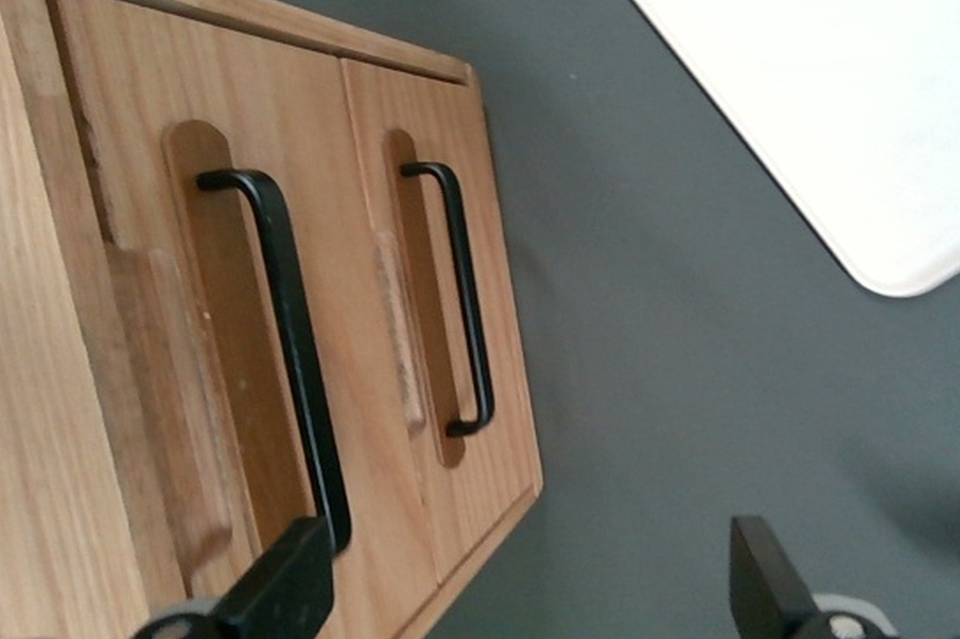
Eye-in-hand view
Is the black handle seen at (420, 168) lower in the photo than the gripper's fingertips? No.
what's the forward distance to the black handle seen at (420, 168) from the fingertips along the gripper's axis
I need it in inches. For the fingertips to be even with the black handle seen at (420, 168), the arm must advance 10.1 inches.
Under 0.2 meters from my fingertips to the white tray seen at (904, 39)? No
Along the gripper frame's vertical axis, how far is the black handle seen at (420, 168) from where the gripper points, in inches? In the tool frame, the vertical correction needed to align with the black handle seen at (420, 168) is 3.8 inches up.
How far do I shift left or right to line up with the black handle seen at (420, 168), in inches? Measured left/right from the fingertips, the black handle seen at (420, 168) sits 3.1 inches left.
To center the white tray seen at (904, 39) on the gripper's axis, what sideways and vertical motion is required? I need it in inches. The sideways and vertical offset from the gripper's axis to the white tray seen at (904, 39) is 8.5 inches right and 7.0 inches up.
